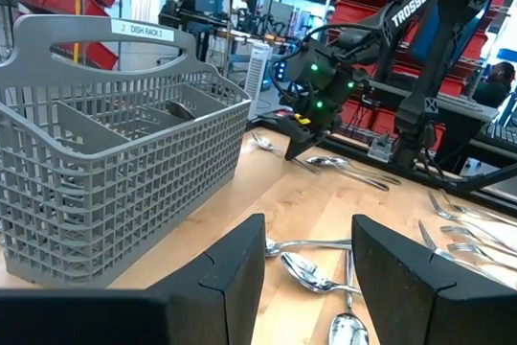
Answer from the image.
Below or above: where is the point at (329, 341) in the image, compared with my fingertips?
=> below
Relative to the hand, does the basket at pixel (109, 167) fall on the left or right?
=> left
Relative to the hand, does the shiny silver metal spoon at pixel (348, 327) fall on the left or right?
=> right
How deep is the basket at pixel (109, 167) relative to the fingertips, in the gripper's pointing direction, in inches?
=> about 4.5 inches
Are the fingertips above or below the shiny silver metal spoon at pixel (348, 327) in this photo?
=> above
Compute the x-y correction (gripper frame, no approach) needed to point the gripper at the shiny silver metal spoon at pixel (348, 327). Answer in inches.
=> right 1.9 inches and down 6.6 inches
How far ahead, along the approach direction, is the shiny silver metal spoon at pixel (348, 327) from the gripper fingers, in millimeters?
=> about 119 millimeters
